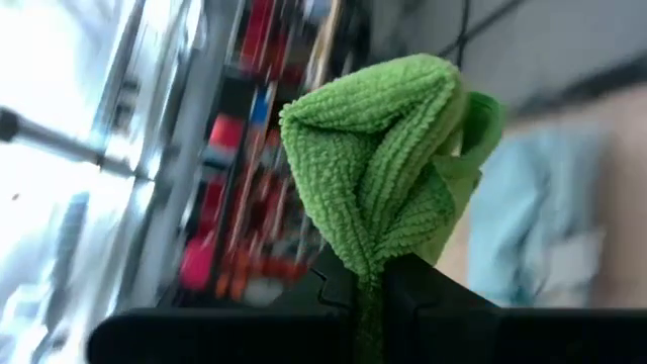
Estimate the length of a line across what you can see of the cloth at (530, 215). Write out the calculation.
Physical size ≈ 13.6 cm
Endpoints: (470, 215), (593, 215)
Apparent size = 593 - 470 = 123 px
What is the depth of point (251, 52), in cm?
386.1
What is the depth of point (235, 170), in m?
2.35
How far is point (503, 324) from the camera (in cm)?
3.5
